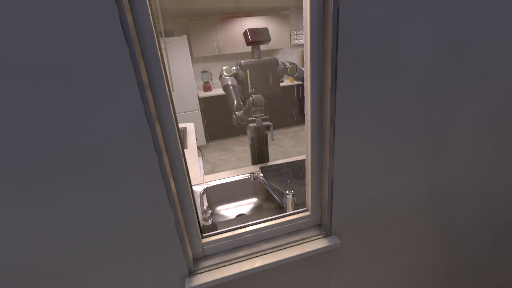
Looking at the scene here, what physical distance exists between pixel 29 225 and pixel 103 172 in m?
0.233

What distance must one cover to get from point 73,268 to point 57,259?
5.1cm

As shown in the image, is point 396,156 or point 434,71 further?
point 396,156

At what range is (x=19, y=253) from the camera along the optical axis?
2.119 ft

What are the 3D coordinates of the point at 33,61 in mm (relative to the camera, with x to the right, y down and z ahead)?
(-471, -175, 514)

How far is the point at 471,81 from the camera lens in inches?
33.84

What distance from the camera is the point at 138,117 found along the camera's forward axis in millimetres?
608

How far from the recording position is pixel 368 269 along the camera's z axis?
1.080 metres

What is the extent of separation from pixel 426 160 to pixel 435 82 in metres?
0.301

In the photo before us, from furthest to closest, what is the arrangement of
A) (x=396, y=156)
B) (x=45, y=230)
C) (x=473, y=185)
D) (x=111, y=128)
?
1. (x=473, y=185)
2. (x=396, y=156)
3. (x=45, y=230)
4. (x=111, y=128)

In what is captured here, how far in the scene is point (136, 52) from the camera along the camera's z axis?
569 mm

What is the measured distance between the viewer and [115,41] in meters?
0.541

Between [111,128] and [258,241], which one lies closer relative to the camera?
[111,128]

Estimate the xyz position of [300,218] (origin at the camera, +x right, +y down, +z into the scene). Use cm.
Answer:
(17.2, 28.8, 93.8)

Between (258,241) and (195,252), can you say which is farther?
(258,241)

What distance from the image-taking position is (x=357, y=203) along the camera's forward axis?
918 millimetres

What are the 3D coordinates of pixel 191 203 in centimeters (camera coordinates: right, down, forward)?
(-20.9, 19.3, 78.7)

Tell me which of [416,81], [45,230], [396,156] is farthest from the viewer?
[396,156]

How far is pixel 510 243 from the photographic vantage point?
4.408 feet

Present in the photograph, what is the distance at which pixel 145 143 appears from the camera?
63.4 centimetres

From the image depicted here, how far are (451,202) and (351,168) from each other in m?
0.598

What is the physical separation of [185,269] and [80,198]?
15.57 inches

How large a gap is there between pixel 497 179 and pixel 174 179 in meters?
1.395
